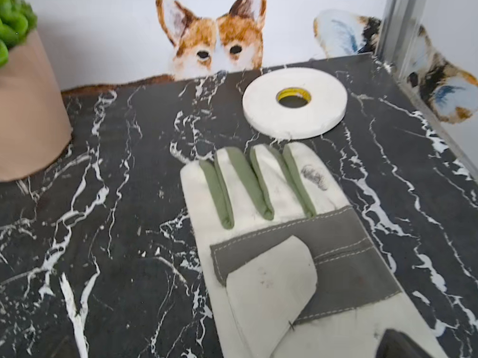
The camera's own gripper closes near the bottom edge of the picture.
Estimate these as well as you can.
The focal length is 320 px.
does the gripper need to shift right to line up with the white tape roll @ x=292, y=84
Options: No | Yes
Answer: Yes
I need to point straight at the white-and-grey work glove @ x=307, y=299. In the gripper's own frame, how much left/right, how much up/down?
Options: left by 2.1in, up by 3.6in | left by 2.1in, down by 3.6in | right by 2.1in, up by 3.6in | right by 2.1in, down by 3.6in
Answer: right by 2.1in, down by 3.6in
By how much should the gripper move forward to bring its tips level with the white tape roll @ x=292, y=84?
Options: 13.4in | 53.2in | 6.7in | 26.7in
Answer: 13.4in
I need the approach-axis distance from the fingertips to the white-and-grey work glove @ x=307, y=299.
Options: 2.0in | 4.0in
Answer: 4.0in
